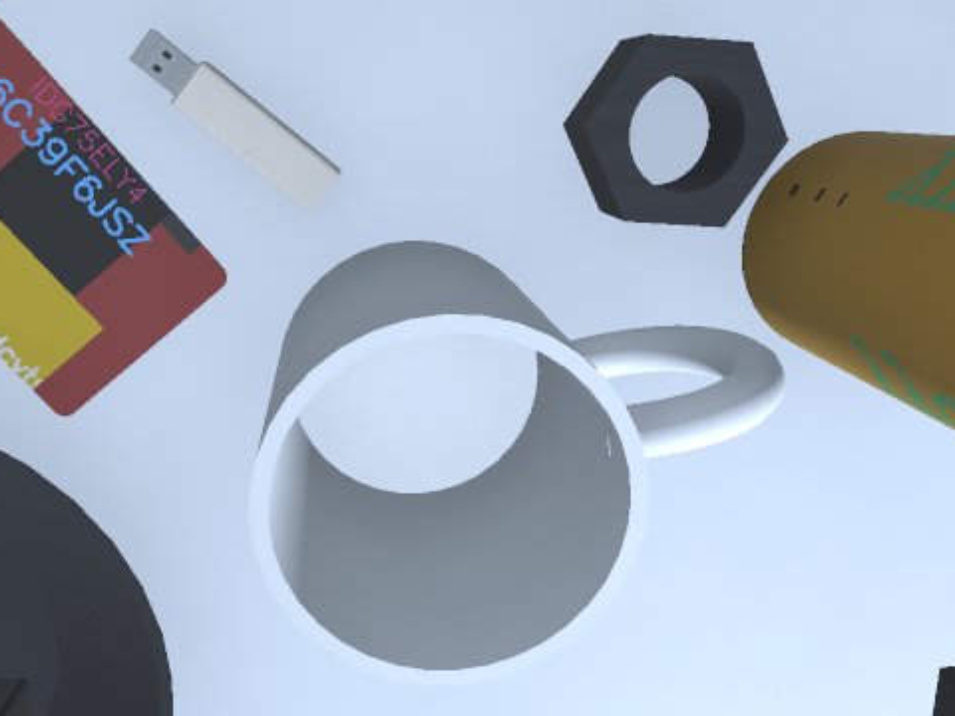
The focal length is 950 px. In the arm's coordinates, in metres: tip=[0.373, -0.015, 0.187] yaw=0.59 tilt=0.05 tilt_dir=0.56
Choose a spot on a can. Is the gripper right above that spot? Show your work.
Can: at (912, 273)
Going straight down, the gripper lands at: (409, 389)
Gap right in the image ~ 0.079 m
Gap up in the image ~ 0.039 m
Image right, in the arm's axes = (cos(yaw), sin(yaw)) = (cos(0.59), sin(0.59)) = (0.831, 0.556)
Image up, in the arm's axes = (-sin(yaw), cos(yaw)) = (-0.556, 0.831)
Move = gap right * image right + gap up * image up = 0.079 * (0.831, 0.556) + 0.039 * (-0.556, 0.831) = (0.044, 0.076) m
Goal = tip + move = (0.373, -0.015) + (0.044, 0.076) = (0.417, 0.061) m
Distance to move = sqrt(0.044**2 + 0.076**2) = 0.088 m
Lined up (within 0.02 m)? 0.088 >= 0.02, so no
